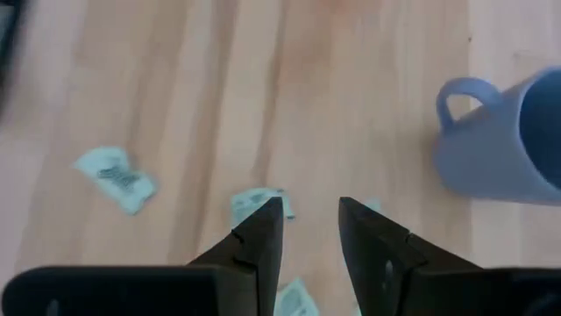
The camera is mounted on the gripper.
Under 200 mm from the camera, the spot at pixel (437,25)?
no
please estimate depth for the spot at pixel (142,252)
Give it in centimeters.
22.5 cm
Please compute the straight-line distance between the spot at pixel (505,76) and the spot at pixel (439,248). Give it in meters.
0.302 m
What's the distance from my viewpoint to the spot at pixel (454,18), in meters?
0.288 m
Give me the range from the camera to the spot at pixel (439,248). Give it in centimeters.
6.6 cm
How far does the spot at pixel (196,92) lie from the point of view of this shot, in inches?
9.9 in
